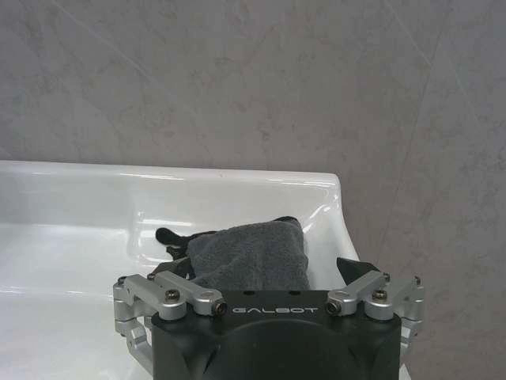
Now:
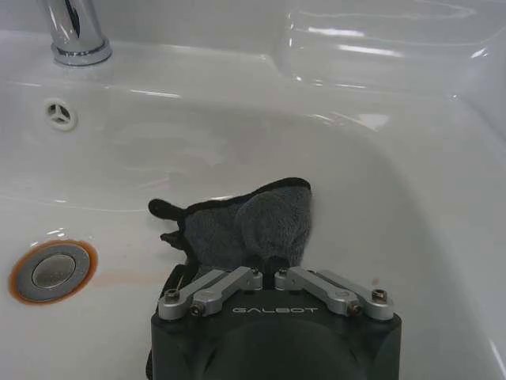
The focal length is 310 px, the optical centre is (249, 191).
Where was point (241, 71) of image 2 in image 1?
[98, 249]
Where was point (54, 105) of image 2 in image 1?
out of view
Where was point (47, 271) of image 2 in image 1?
out of view
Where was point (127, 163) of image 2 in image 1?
out of view
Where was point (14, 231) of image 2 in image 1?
out of view
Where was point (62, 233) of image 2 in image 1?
out of view
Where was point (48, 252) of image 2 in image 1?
out of view
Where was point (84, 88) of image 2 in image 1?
out of view
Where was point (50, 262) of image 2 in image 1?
out of view
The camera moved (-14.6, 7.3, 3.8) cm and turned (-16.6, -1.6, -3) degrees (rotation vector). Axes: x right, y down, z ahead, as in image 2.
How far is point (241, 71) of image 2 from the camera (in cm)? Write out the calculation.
Same point in image 1: (98, 249)
Lens distortion: small
Without the rotation = (98, 249) rotated by (16.6, 1.6, 3) degrees = (109, 151)
Shift in x = 109 - 241 = -132 px
Pixels from centre = 109 - 249 = -140 px
Depth = (focal length * move right - pixels from centre * move ahead) / shift = (310 * (-14.6) - (-140) * 3.8) / (-132) = (-4526 - (-532)) / (-132) = -3994 / (-132) = 30.3 cm
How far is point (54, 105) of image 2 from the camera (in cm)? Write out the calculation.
Same point in image 1: out of view, so can't triangulate
Depth ≈ 26.7 cm
